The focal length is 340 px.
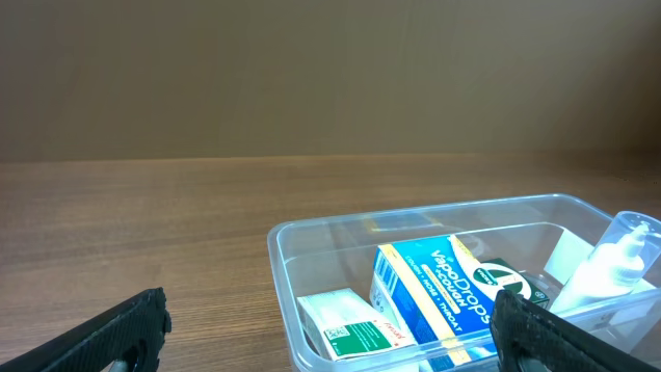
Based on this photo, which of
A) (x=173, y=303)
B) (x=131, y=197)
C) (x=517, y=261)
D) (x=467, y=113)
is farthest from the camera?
(x=467, y=113)

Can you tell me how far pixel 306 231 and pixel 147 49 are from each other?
404 mm

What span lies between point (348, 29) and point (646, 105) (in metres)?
0.686

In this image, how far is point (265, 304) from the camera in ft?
1.044

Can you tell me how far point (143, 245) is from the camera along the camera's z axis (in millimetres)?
380

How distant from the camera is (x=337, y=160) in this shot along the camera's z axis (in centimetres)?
61.5

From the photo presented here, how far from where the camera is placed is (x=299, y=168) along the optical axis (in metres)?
0.575

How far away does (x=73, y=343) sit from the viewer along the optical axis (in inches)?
2.49

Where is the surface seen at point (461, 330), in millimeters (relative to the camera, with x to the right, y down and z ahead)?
(86, 95, 220)

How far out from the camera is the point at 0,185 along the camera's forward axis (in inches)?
18.50

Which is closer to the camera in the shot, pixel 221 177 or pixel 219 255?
pixel 219 255

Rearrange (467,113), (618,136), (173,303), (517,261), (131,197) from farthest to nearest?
(618,136), (467,113), (131,197), (517,261), (173,303)

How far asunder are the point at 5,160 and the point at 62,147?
0.085 metres

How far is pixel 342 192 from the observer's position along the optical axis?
518 millimetres

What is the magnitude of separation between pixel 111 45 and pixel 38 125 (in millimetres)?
174

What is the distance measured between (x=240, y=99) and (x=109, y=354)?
51.7cm

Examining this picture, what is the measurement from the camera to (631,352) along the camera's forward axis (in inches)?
11.69

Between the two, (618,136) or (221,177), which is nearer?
(221,177)

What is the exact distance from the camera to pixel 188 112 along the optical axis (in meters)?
0.542

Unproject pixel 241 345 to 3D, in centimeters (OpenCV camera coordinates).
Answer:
(-7.4, 13.3, 27.9)

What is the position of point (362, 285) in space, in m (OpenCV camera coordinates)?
(0.031, 0.096, 0.327)

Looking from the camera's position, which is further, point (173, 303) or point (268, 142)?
point (268, 142)

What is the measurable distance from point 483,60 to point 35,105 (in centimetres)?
71.9
